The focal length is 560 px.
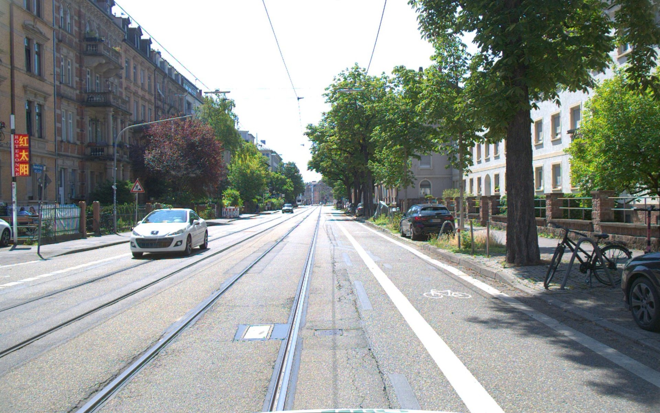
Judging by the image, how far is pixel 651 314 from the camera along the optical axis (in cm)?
650

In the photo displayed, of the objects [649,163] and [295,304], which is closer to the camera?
[295,304]

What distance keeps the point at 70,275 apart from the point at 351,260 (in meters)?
6.41

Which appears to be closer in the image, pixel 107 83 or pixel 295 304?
pixel 295 304

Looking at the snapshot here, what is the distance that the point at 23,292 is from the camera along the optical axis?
944 centimetres

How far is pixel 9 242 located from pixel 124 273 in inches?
484

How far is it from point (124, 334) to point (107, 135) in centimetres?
4179

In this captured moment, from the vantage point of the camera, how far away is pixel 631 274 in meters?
6.93

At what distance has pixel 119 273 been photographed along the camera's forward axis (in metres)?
11.8

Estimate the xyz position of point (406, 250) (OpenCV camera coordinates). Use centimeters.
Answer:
(221, 139, 1735)

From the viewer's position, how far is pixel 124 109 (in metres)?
42.9

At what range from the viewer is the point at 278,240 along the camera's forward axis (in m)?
21.6

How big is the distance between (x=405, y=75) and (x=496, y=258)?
787 cm

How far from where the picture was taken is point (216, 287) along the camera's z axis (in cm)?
994

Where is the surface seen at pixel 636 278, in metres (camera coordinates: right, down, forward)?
(3.74, 0.89, 6.89)

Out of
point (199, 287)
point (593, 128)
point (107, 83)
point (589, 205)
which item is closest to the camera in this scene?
point (199, 287)

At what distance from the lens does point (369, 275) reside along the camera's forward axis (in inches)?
439

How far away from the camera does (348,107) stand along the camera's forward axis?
174ft

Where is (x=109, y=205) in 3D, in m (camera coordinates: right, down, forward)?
(-12.72, 0.11, 31.23)

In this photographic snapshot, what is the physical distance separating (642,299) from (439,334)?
2650 millimetres

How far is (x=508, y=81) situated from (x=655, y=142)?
941cm

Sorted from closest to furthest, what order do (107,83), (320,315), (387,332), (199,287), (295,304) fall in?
(387,332) < (320,315) < (295,304) < (199,287) < (107,83)

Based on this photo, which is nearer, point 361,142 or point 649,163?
point 649,163
